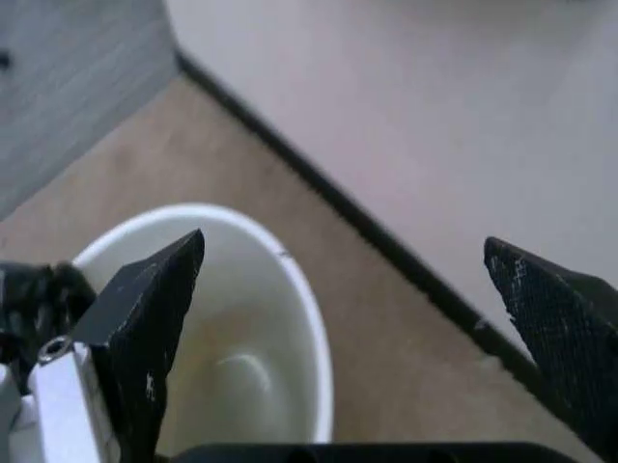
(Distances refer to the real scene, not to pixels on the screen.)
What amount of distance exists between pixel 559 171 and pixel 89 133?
84.0 centimetres

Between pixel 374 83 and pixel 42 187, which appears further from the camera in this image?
pixel 42 187

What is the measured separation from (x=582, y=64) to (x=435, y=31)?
12.1cm

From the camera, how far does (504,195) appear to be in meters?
0.340

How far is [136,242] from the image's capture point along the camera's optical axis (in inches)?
11.66

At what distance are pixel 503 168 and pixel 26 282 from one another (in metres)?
0.443

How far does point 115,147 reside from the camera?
675 mm

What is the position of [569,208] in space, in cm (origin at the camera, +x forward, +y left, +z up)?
(29.7, -25.3, 1.8)

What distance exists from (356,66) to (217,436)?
417 mm

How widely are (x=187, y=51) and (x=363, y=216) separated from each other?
0.515 metres

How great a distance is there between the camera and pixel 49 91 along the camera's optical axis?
75.2 cm

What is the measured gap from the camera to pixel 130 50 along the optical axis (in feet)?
2.702

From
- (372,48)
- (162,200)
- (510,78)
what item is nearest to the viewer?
(510,78)

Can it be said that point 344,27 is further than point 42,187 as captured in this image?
No

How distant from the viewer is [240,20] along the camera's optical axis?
0.529 metres

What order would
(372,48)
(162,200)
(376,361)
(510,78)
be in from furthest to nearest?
1. (162,200)
2. (376,361)
3. (372,48)
4. (510,78)

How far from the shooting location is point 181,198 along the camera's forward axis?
24.87 inches

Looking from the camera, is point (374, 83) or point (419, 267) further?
point (419, 267)

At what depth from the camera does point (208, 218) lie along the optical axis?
11.95 inches

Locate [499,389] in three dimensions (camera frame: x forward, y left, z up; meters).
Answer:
(0.465, -0.291, -0.175)

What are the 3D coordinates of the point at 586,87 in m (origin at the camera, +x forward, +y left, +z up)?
(0.244, -0.221, 0.086)

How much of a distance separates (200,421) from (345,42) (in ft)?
1.394

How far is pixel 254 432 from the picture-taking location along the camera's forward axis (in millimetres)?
424
